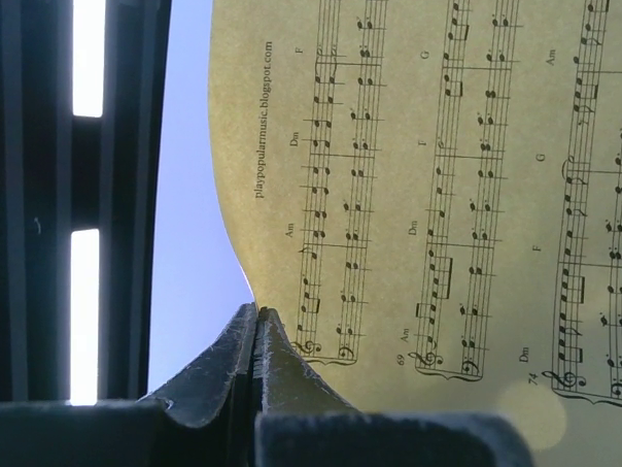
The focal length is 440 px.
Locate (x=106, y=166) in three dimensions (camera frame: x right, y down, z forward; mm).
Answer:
(-719, -234, 1508)

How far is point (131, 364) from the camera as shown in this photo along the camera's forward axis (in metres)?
1.764

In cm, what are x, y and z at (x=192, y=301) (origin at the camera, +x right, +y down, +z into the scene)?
(-17.9, 10.2, 65.2)

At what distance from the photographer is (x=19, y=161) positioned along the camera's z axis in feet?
4.151

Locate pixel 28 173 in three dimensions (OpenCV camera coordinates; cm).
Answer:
(-86.9, -18.3, 129.9)

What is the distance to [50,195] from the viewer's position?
4.494 ft

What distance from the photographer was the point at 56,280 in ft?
4.725

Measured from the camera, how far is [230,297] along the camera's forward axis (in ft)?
1.953

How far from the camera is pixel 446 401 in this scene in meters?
0.174

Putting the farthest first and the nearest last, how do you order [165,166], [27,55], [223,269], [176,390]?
[27,55] → [165,166] → [223,269] → [176,390]

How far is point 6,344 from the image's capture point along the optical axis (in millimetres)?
1341

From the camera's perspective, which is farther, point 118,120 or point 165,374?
point 118,120

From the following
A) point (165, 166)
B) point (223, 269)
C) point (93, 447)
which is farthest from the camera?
point (165, 166)

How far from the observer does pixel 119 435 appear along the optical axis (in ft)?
0.100

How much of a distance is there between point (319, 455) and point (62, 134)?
1.587 m

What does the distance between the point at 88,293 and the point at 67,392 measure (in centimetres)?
38.1

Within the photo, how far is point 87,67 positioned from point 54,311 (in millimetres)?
823

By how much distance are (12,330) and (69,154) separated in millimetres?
596

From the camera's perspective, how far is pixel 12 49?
1195 millimetres

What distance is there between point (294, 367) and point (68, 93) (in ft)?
5.077

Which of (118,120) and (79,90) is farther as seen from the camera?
(118,120)

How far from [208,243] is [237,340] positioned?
52.5cm
